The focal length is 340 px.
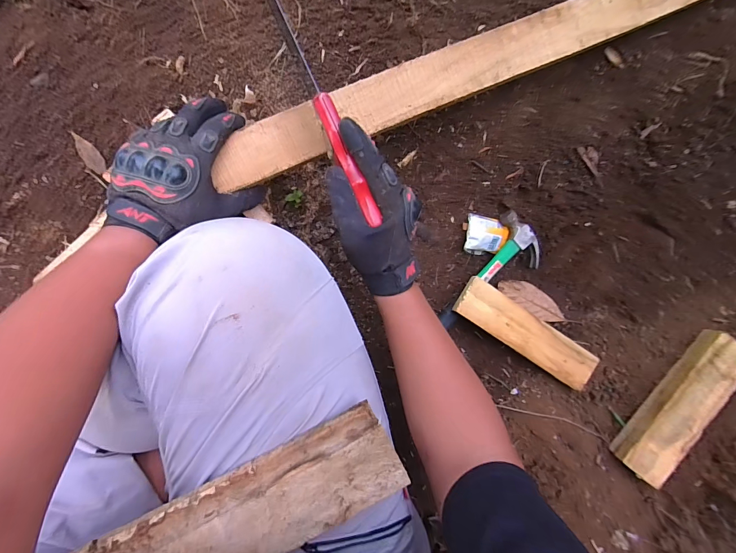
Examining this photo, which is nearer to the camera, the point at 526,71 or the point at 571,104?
the point at 526,71

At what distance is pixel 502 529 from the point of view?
11.02 inches

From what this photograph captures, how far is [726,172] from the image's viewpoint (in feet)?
1.839

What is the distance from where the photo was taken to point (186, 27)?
1.842 ft

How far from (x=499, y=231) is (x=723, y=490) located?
0.486m

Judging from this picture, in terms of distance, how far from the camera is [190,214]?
1.189 feet

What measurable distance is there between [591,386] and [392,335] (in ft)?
1.230

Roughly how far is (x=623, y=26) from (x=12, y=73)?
2.669 ft

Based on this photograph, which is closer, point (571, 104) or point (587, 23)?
point (587, 23)

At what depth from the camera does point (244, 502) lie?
286mm

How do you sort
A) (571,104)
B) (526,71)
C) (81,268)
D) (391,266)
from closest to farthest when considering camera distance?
(81,268), (391,266), (526,71), (571,104)

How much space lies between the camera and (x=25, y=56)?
17.68 inches

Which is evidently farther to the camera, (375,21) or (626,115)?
(626,115)

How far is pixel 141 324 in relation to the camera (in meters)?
0.279

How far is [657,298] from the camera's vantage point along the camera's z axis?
0.553 m

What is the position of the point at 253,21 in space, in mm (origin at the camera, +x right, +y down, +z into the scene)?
(-171, -381, 512)

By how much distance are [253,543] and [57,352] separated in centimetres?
21.7

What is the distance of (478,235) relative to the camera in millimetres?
525

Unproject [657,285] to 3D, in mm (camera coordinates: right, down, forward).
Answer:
(466, 15, 551)

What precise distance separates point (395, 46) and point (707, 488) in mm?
787

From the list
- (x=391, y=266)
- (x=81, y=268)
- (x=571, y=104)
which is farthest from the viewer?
(x=571, y=104)

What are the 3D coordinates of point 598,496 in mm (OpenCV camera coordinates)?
(350, 334, 519)

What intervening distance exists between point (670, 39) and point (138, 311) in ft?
2.675
